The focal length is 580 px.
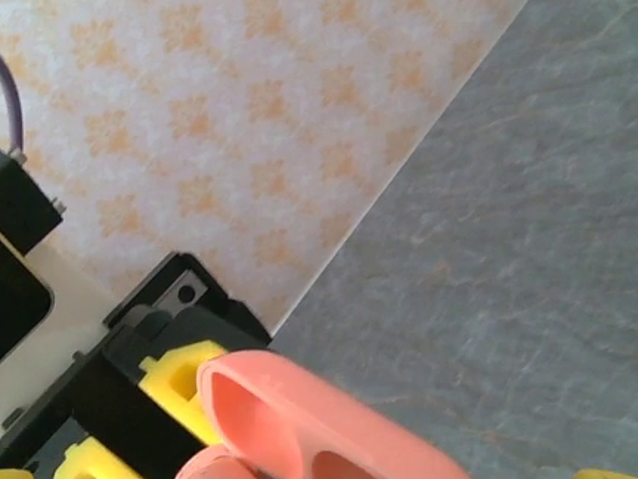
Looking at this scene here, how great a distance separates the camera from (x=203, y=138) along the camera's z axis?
692 millimetres

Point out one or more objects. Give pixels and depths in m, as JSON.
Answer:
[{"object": "case", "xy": [338, 478], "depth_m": 0.088}]

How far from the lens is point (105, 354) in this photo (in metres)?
0.15

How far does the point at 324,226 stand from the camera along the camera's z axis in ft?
2.58

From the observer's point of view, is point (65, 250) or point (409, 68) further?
point (409, 68)

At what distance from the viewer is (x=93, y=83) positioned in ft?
2.07

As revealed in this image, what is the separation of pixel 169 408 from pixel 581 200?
428mm

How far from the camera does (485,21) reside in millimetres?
782

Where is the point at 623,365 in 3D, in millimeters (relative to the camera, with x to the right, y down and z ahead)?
(198, 82, 374)

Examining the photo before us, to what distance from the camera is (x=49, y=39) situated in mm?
601

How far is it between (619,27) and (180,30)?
17.44 inches

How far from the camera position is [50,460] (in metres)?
0.13

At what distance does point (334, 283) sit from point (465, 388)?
0.25m

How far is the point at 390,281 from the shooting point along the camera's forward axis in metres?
0.60

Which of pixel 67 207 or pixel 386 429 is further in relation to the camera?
pixel 67 207

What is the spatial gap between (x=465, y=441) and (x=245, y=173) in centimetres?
42.8

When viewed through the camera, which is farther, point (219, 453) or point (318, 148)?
point (318, 148)

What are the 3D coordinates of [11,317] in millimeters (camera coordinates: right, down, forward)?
(-74, 19, 135)
